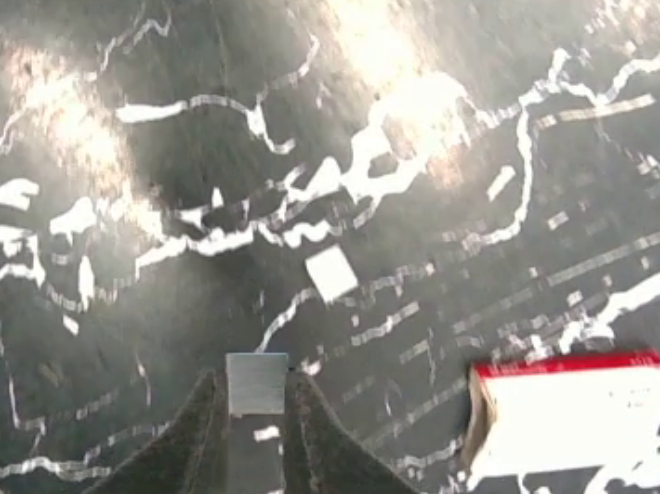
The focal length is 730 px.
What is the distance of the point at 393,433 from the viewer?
26.1 cm

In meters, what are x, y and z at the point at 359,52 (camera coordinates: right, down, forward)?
(0.008, -0.054, 0.209)

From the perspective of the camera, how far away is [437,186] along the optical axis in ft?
0.750

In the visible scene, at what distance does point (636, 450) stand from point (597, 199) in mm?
96

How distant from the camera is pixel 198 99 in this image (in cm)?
20.6

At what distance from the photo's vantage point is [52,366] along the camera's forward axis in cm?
22.8

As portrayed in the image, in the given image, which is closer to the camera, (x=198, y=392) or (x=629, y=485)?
(x=198, y=392)

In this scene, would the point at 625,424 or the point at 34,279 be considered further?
the point at 625,424

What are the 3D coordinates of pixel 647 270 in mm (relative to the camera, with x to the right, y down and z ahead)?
(106, 8, 254)

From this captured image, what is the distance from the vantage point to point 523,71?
0.220 meters

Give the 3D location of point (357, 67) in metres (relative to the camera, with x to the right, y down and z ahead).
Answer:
(0.007, -0.050, 0.211)

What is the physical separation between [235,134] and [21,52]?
0.203ft

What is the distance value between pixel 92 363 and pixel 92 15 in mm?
107

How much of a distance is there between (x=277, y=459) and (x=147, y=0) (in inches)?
6.21

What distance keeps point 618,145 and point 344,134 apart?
0.281 ft

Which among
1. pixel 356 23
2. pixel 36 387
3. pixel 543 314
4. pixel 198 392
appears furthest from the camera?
pixel 543 314

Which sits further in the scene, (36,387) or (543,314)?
(543,314)

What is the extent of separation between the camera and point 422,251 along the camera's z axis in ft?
0.774

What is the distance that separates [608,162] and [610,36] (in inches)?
1.50

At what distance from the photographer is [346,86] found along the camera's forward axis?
0.696 feet

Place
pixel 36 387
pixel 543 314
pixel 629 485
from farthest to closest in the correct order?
pixel 629 485 → pixel 543 314 → pixel 36 387

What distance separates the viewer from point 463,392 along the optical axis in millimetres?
260

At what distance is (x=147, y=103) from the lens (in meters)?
0.203
